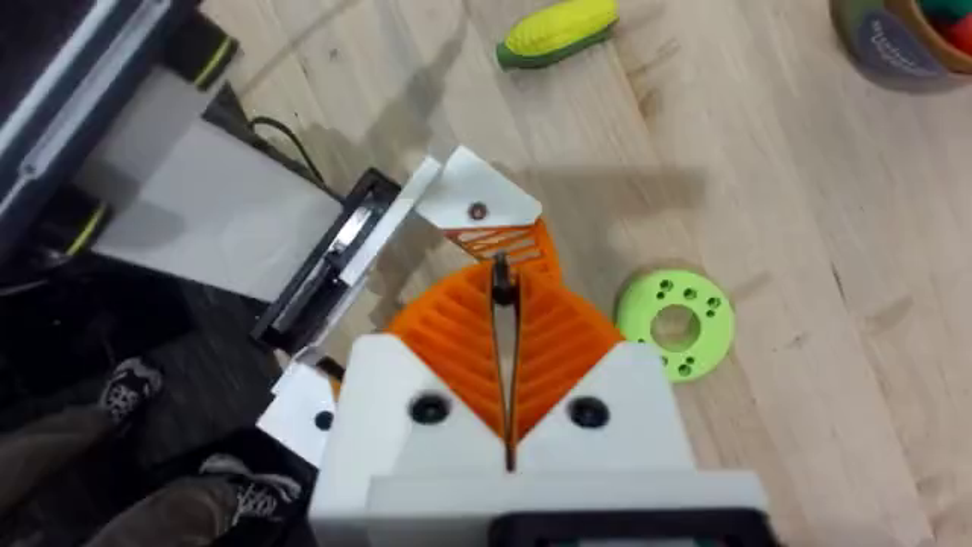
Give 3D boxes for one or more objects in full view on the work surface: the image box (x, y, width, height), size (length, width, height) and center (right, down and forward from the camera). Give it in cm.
green plastic ring: [617, 270, 118, 113], [9.1, 7.5, 2.0], [14.9, 3.4, 43.4] cm

